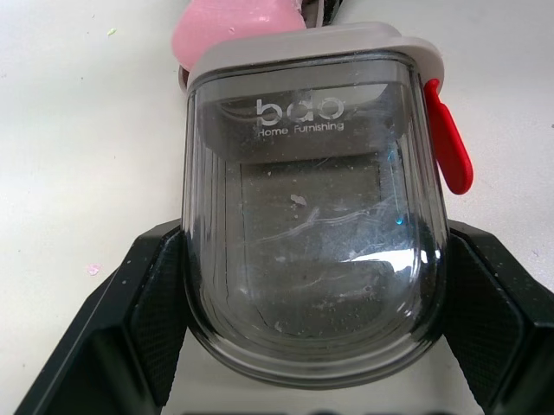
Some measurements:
- What depth would a depth sensor at the camera report for the red clip at pixel (447, 143)? Round it.
- approximately 0.09 m
- What depth would a depth sensor at the camera report for the point at (515, 381)? Round it.
- approximately 0.06 m
- What depth would a depth sensor at the camera report for the point at (468, 370)? Round it.
- approximately 0.07 m
- What depth would a depth sensor at the camera report for the point at (222, 191)? Round it.
- approximately 0.09 m
- What depth would a depth sensor at the camera report for the point at (518, 127)? Round it.
- approximately 0.11 m
